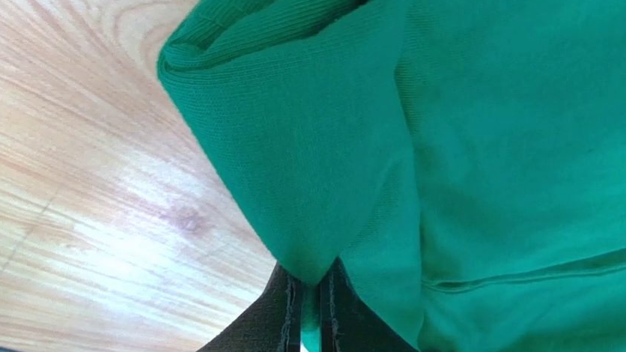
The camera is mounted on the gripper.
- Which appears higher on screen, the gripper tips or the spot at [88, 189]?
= The spot at [88, 189]
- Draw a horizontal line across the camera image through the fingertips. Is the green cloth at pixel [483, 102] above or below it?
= Above
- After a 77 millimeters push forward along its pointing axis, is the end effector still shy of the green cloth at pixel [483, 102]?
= Nope
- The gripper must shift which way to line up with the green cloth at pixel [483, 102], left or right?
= right
